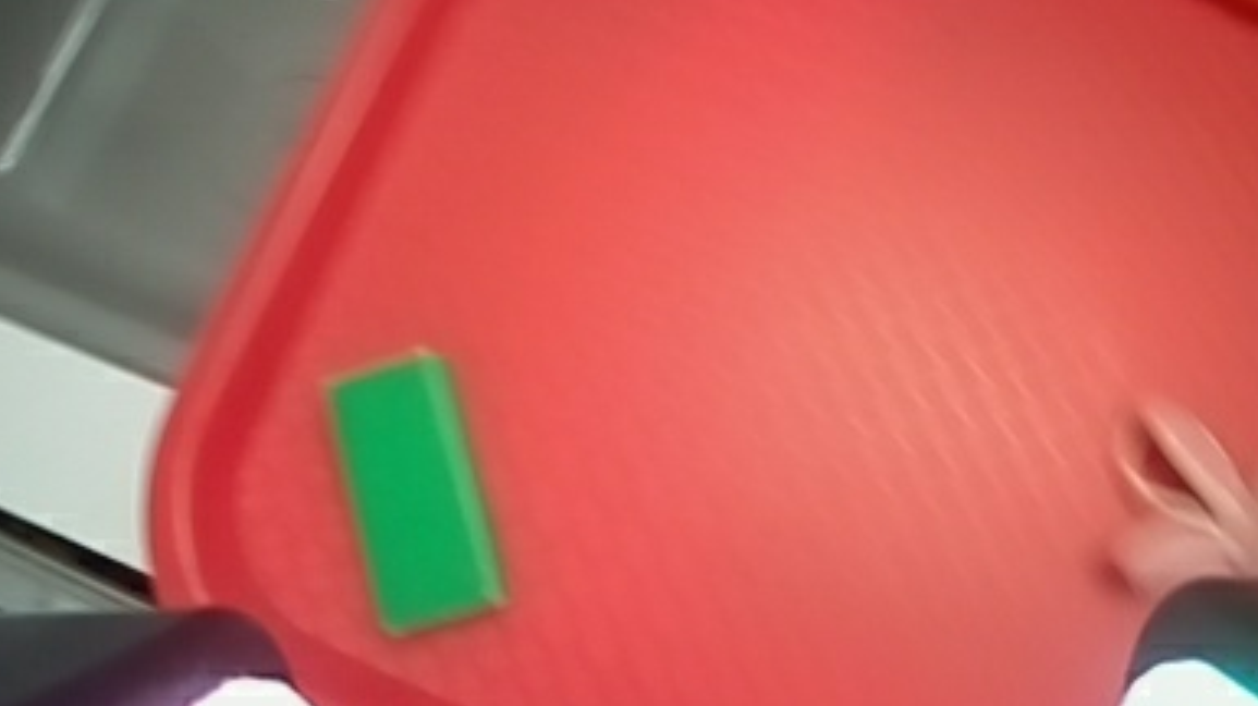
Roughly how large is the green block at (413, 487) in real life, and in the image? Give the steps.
True size: about 6.3 cm
Edge pixels: (383, 366), (447, 623)
Apparent size = sqrt((447 - 383)^2 + (623 - 366)^2) = 265 px
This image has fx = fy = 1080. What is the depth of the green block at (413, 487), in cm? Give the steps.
Distance from the camera = focal length * true size / apparent size = 1080 * 6.3 / 265 = 25.7 cm
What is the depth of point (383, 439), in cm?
26.0
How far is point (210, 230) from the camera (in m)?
0.288
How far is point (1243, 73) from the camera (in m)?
0.287
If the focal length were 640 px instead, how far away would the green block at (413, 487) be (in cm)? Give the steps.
Distance from the camera = focal length * true size / apparent size = 640 * 6.3 / 265 = 15.2 cm
